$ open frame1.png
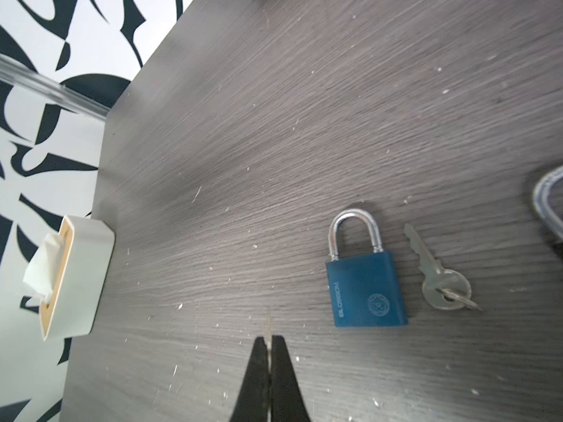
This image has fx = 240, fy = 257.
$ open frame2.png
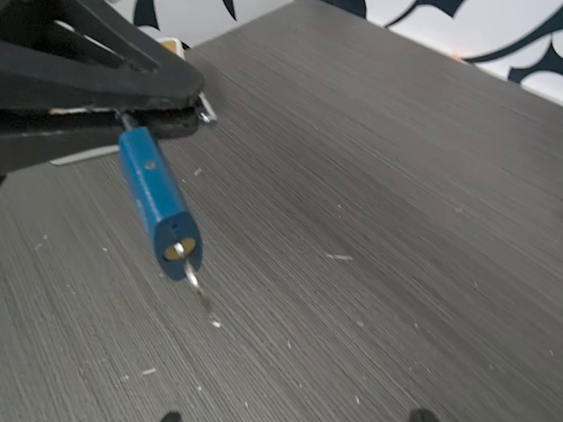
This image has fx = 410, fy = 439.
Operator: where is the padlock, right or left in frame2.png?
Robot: left
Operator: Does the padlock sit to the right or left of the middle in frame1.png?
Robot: right
